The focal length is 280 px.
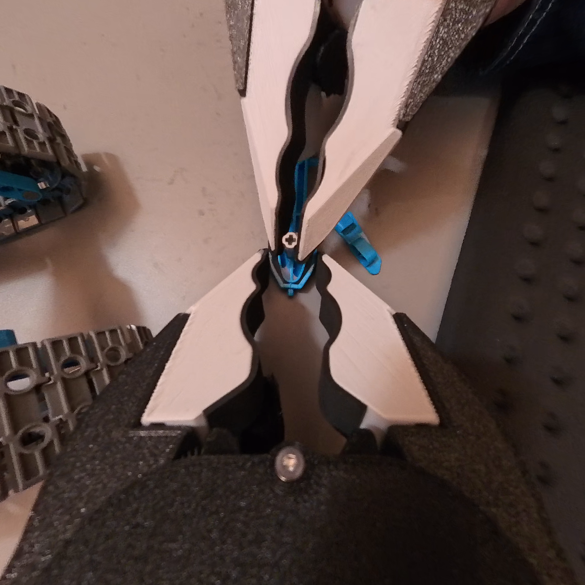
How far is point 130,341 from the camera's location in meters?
0.107

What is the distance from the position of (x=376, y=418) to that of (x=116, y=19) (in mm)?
279

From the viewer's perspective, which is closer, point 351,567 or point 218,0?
point 351,567

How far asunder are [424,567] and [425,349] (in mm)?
50

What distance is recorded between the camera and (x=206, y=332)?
3.39 inches

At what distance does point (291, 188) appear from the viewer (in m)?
0.122

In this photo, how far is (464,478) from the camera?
5.4 cm

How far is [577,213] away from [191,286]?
21.5cm

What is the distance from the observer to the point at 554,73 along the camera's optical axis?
17.4 centimetres

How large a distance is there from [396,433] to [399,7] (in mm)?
120

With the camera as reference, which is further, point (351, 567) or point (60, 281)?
point (60, 281)

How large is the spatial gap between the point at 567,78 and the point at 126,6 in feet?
0.971

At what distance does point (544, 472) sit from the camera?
12.0 cm

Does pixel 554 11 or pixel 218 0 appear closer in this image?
pixel 554 11

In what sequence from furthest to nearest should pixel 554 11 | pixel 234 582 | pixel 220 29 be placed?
pixel 220 29 → pixel 554 11 → pixel 234 582

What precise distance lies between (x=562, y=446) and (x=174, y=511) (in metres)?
0.161

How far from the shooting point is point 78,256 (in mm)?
146

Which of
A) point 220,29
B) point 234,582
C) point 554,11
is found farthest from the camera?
point 220,29

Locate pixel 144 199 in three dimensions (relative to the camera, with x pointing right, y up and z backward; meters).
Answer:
(-0.084, 0.053, -0.156)

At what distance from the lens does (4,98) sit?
0.115m

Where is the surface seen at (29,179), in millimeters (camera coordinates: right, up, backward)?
(-121, 53, -127)

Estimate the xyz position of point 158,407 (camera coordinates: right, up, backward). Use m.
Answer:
(-0.031, -0.027, -0.066)

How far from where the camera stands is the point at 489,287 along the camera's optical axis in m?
0.141
